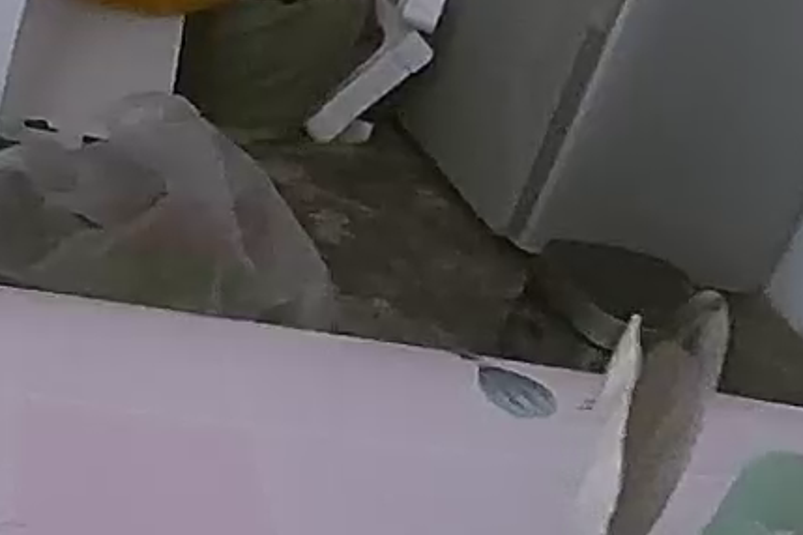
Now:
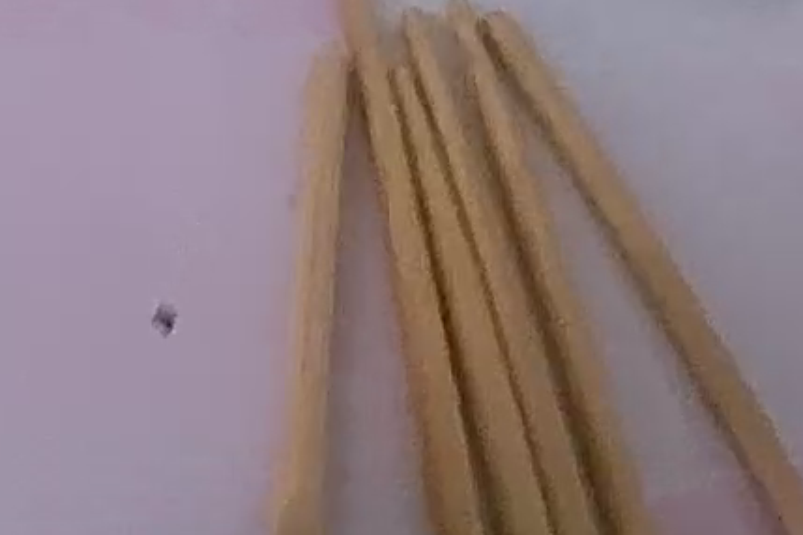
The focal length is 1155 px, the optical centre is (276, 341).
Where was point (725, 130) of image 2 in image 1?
out of view
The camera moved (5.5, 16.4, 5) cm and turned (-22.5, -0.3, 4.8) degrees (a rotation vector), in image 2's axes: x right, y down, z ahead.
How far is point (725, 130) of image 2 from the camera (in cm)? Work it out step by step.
Same point in image 1: out of view, so can't triangulate
Depth by eye ≈ 24.5 cm
